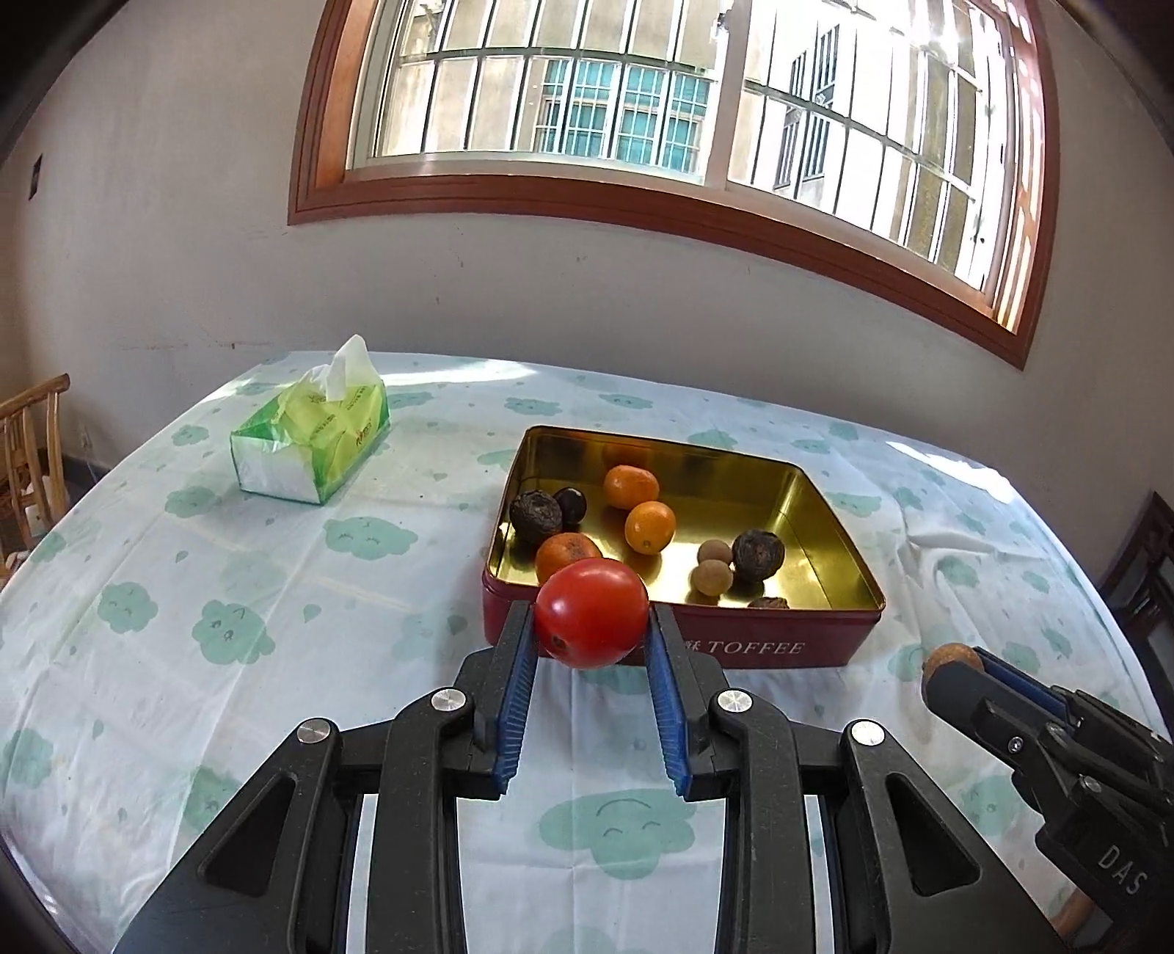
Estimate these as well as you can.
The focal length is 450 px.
1. Is the measured width of the small red tomato at 593,607 above 0.04 meters? Write 1 for yes and 0 for no.
0
2. To get the small red tomato at 593,607 over to the tan round fruit at 711,577, would it have to move closer to the camera or farther from the camera?
farther
